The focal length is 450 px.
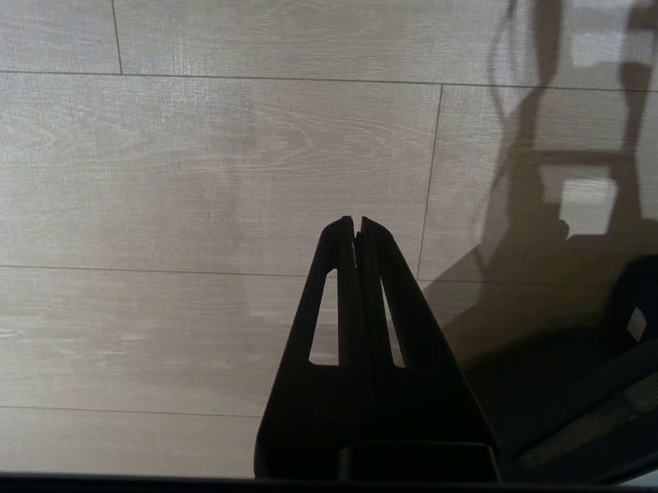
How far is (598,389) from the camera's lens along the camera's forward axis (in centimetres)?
31.0

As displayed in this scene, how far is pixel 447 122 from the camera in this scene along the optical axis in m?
0.413

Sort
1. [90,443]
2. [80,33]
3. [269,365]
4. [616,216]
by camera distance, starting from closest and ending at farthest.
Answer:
[80,33] < [616,216] < [269,365] < [90,443]

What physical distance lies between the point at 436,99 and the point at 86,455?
0.610m

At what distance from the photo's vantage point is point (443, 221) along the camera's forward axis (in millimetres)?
451

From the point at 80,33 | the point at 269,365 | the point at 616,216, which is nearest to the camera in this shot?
the point at 80,33

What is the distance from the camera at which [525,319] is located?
496mm

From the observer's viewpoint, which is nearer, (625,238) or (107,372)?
(625,238)

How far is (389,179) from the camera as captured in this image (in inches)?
17.10

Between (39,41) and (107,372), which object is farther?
(107,372)

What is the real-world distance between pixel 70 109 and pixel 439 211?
36.4 cm

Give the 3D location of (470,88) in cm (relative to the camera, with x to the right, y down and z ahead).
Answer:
(12.6, -14.1, 40.2)

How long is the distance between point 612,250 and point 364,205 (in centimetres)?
26.1

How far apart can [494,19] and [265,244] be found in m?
0.290

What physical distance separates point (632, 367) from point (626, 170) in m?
0.215

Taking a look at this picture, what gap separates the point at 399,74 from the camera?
397 mm

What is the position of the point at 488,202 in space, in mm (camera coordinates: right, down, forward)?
(157, -44, 444)

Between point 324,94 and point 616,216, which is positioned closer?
point 324,94

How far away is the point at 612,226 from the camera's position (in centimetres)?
45.4

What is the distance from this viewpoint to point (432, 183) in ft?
1.430

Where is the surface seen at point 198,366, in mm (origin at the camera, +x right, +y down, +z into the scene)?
(-154, 141, 519)

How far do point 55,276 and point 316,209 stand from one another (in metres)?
0.295

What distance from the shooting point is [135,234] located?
0.454m
